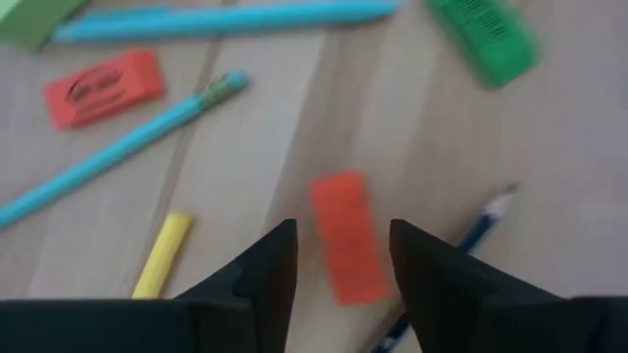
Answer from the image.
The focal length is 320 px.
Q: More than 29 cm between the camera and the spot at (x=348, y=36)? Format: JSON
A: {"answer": false}
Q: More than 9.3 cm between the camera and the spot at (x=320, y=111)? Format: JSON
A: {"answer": true}
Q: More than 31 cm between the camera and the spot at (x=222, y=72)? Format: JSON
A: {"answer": false}
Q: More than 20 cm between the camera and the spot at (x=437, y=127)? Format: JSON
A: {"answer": false}
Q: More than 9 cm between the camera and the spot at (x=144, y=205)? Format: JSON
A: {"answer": true}
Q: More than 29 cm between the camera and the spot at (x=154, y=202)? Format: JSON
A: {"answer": false}
